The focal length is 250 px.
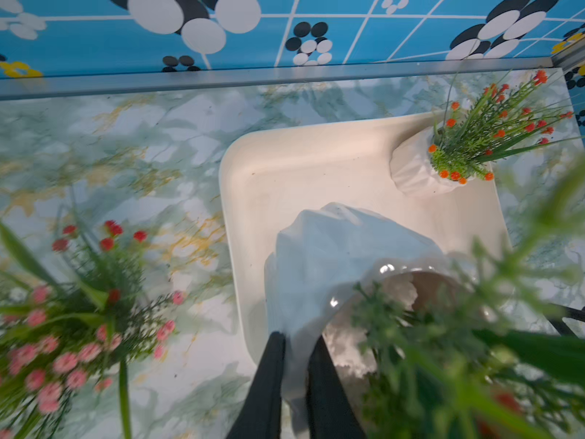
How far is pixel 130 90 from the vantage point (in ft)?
1.06

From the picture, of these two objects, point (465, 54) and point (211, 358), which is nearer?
point (211, 358)

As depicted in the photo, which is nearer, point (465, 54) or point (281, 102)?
point (281, 102)

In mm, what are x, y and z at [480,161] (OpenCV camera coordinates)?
(218, -63, 283)

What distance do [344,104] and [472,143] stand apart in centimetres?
18.9

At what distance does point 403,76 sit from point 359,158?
16.9cm

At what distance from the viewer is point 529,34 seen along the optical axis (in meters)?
0.43

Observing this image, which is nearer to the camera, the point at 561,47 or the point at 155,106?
the point at 155,106

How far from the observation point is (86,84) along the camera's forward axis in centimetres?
31.3

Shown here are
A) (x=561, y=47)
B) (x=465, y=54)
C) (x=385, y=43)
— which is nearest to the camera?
(x=385, y=43)

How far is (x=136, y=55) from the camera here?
1.052ft

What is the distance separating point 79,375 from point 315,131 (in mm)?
292

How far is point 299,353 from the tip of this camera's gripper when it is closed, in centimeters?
1.7

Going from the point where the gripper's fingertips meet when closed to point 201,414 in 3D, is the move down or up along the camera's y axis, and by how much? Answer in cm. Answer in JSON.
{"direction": "down", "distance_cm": 17.8}

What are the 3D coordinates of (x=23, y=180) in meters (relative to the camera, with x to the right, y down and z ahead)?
(-0.321, -0.044, 0.288)

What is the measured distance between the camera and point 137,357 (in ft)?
0.64

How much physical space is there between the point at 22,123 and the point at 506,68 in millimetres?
803

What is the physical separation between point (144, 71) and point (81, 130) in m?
0.12

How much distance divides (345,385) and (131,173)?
0.34 m

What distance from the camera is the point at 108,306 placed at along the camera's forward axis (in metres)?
0.18

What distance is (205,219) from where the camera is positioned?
0.33 metres

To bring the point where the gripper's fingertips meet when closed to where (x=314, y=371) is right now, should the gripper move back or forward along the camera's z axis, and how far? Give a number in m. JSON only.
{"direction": "back", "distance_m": 0.022}

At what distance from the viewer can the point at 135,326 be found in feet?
0.68

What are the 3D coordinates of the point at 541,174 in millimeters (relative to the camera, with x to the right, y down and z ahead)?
(471, -80, 463)

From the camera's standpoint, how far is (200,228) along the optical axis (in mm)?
327

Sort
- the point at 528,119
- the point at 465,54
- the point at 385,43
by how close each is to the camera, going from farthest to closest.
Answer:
the point at 465,54 → the point at 385,43 → the point at 528,119

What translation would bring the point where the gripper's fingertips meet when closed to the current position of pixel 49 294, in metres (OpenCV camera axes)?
(-0.164, 0.001, 0.069)
